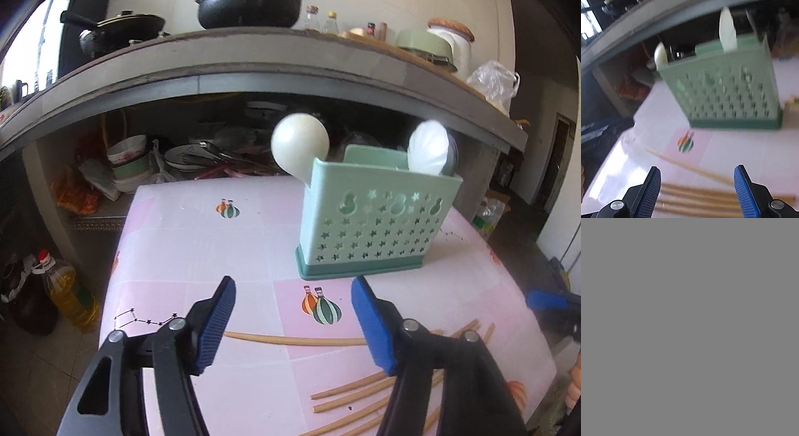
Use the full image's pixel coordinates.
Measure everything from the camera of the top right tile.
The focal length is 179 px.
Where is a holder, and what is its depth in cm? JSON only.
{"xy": [722, 93], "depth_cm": 26.2}
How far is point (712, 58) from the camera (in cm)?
22.1
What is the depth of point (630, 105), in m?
1.030
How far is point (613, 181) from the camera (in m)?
0.351
